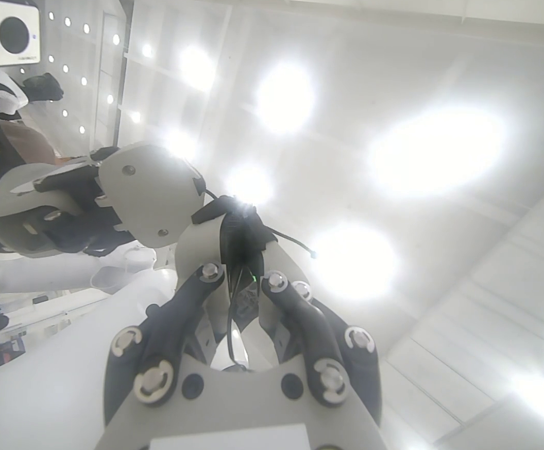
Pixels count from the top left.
camera depth of the spot at pixel [227, 81] (feet) = 9.3
measured distance the spot at pixel [227, 81] to the spot at pixel [386, 311] (feet) = 10.5
range the spot at pixel [226, 171] to the spot at pixel [356, 123] (feet) = 5.7
